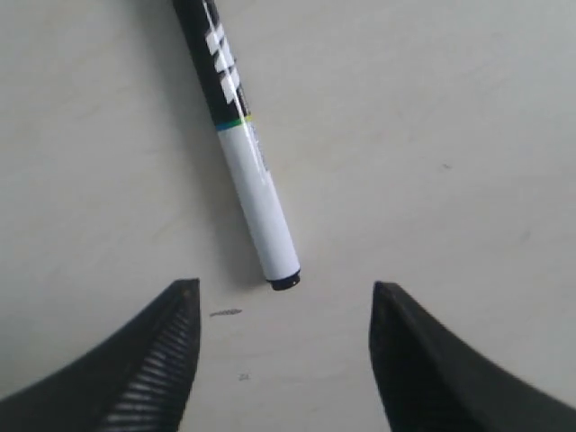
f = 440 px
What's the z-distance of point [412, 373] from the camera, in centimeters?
About 8.9 centimeters.
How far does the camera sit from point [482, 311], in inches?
About 8.2 inches.
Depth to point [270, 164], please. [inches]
About 7.2 inches.
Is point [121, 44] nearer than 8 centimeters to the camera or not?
No.
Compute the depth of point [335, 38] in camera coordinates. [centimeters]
About 17.8 centimeters.
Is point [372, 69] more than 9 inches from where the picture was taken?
No.
